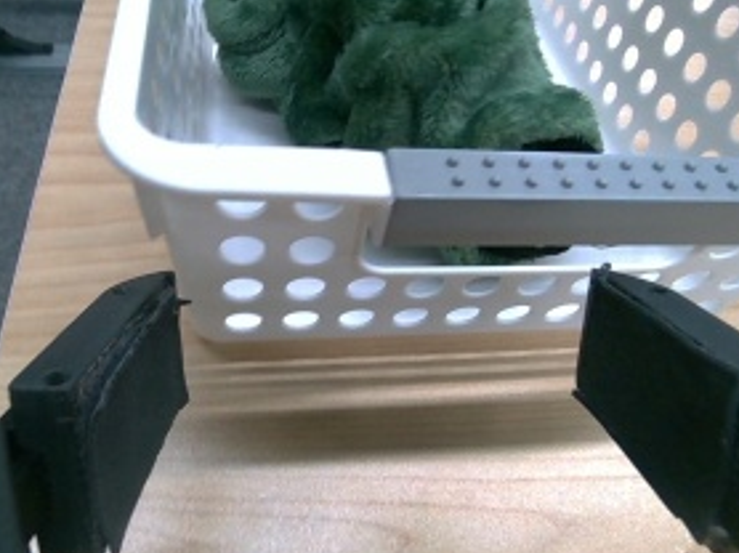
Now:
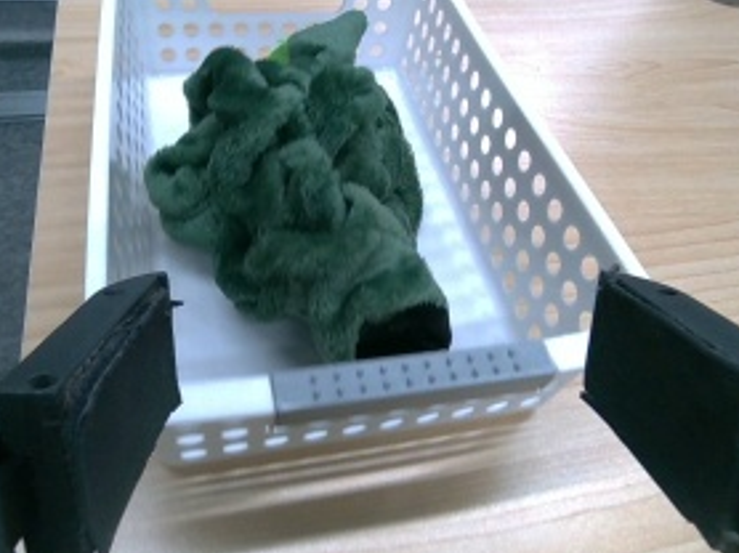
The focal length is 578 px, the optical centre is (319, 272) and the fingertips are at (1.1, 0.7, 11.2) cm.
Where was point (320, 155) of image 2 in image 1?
out of view
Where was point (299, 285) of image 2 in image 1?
[407, 101]
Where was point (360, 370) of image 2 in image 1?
[524, 160]
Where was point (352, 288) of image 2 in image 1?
[485, 103]
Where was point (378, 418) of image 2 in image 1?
[501, 300]
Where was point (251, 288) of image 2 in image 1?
[335, 120]
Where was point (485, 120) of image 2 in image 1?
out of view
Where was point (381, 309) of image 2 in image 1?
[526, 131]
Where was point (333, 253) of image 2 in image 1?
[467, 40]
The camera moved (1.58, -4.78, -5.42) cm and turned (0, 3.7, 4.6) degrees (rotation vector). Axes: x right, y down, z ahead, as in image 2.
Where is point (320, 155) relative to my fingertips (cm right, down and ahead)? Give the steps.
In image 1: out of view, so can't triangulate
Depth ≈ 19.4 cm
Right of the camera = (x − centre x) × depth / focal length = (320 − 319) × 19.4 / 578 = 0.0 cm
Down from the camera = (y − centre y) × depth / focal length = (155 − 272) × 19.4 / 578 = -3.9 cm
From the fingertips = (right, down, depth) − fingertips = (0.0, -3.9, 19.4) − (1.1, 0.7, 11.2) = (-1.1, -4.6, 8.2) cm
Would the fingertips close on that exact spot? no
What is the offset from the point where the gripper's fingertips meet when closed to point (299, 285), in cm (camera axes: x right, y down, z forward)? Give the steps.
In image 1: (407, 101)
Lens distortion: small
Without the rotation = (407, 101) rotated by (0, -3.7, -4.6) degrees = (355, 97)
Parallax in y = 97 − 285 = -188 px
Pixels from centre = 97 − 272 = -175 px
Depth = (focal length × move down − pixels from centre × move ahead) / parallax = (578 × (-4.78) − (-175) × (-5.42)) / (-188) = (-2762.84 − 948.5) / (-188) = -3711.34 / (-188) = 19.7 cm
Right of the camera = (x − centre x) × depth / focal length = (299 − 319) × 19.7 / 578 = -0.7 cm
Down from the camera = (y − centre y) × depth / focal length = (285 − 272) × 19.7 / 578 = 0.4 cm
From the fingertips = (right, down, depth) − fingertips = (-0.7, 0.4, 19.7) − (1.1, 0.7, 11.2) = (-1.8, -0.3, 8.5) cm
Would the fingertips close on that exact spot? no
